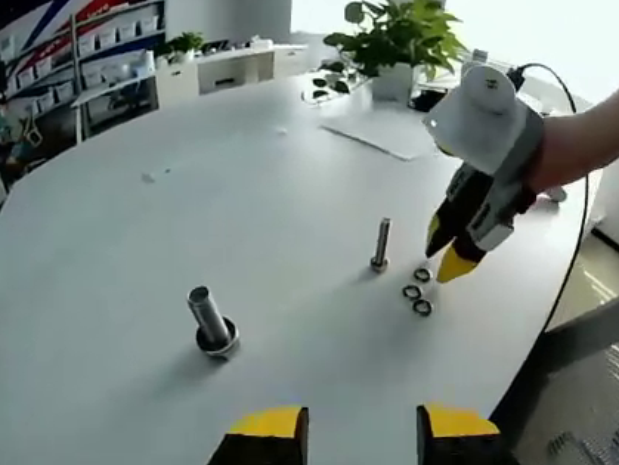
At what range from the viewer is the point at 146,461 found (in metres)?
0.168

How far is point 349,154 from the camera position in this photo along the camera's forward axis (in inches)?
21.61

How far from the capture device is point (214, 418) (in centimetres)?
20.1

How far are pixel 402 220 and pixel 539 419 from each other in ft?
0.933

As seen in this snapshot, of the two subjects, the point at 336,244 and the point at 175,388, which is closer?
the point at 175,388

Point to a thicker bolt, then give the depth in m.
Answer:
(213,318), 0.220 m

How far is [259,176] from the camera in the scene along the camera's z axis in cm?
49.0

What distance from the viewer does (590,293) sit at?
1.188 meters

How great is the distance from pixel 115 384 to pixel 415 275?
31.7 centimetres

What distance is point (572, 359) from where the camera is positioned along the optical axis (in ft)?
0.727

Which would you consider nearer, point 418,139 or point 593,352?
point 593,352

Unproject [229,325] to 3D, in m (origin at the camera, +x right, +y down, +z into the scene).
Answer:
(-0.070, 0.077, 0.253)

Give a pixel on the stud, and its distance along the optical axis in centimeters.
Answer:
[380, 245], 30.1 centimeters

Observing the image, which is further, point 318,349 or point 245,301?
point 245,301

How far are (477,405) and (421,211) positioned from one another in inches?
10.50

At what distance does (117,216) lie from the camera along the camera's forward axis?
433mm

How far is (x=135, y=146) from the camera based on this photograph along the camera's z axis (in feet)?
2.225

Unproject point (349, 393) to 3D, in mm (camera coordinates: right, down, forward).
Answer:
(28, 122, 214)

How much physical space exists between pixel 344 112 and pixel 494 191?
60.6 cm
